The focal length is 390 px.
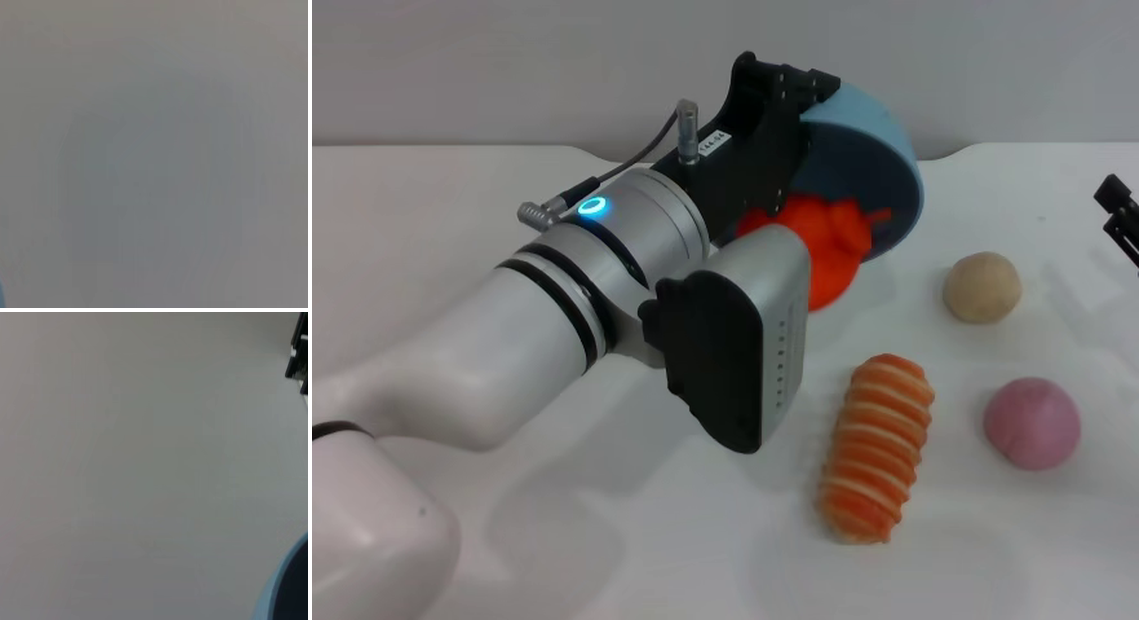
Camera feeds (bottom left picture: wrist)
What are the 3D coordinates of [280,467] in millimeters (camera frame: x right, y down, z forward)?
(177, 2, 551)

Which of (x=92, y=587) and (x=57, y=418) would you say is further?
(x=57, y=418)

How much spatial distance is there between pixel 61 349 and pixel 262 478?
1.186ft

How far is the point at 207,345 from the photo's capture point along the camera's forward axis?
2.284 feet

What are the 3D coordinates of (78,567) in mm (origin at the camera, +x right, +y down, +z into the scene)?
(-80, 107, 413)

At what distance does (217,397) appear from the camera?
0.620 m

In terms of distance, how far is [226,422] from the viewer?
0.588 m

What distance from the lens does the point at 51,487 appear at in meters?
0.464

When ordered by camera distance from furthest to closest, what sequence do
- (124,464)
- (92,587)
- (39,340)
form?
(39,340) > (124,464) > (92,587)

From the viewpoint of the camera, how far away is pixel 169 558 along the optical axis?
438 millimetres

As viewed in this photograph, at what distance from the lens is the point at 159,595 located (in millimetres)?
411

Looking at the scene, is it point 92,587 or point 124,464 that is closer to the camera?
point 92,587

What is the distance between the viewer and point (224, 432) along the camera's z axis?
575 mm

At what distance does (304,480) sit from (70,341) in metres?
0.414

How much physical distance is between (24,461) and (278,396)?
1.358 feet

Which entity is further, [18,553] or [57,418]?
[57,418]

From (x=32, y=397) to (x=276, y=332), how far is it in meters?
0.485

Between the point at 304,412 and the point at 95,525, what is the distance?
15.38 inches

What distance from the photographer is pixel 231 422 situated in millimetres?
591

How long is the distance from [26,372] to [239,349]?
37.2 cm

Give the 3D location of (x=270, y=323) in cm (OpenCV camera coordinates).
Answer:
(22.6, -27.8, 77.4)

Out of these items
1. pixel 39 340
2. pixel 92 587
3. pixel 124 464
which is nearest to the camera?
pixel 92 587

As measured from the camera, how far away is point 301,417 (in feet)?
2.046
